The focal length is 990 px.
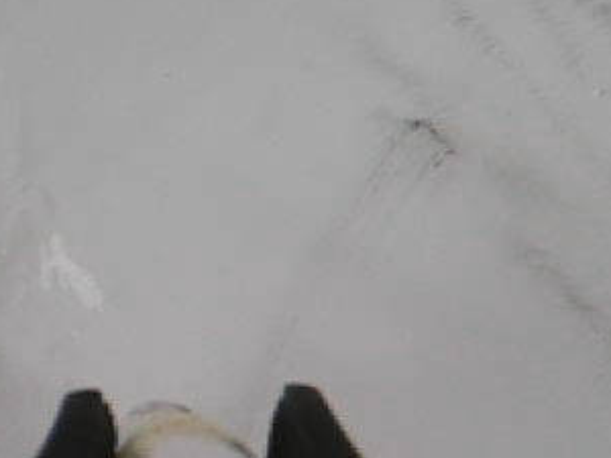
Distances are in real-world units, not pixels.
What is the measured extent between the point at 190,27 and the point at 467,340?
103mm

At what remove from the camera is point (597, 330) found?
7.98 inches

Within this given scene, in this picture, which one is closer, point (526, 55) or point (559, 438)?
point (559, 438)

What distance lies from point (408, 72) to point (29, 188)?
99 mm

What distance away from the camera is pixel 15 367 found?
0.237 meters

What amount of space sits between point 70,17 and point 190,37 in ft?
0.121

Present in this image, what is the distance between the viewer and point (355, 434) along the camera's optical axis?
0.692ft

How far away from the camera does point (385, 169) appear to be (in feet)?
0.732

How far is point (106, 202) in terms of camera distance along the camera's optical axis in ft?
0.792

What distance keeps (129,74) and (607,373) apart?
13.0 centimetres

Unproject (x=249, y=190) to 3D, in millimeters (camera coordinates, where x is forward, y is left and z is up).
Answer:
(231, 13, 9)

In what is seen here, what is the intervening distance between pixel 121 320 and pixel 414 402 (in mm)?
70

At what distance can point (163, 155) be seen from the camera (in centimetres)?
24.0

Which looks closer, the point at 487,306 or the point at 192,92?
the point at 487,306

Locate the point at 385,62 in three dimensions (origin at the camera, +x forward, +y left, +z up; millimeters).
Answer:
(229, -18, 38)

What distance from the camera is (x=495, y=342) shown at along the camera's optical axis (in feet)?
0.680

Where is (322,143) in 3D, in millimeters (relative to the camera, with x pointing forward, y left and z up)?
(229, -4, 20)

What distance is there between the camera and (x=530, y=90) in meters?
0.218

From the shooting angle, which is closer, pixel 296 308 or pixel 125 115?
pixel 296 308

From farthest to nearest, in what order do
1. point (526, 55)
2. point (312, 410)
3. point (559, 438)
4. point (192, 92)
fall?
point (192, 92) > point (526, 55) > point (559, 438) > point (312, 410)

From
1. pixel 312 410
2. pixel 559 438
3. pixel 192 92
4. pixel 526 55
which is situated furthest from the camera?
pixel 192 92

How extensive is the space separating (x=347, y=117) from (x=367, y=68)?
0.012 m

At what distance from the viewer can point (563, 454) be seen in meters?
0.199
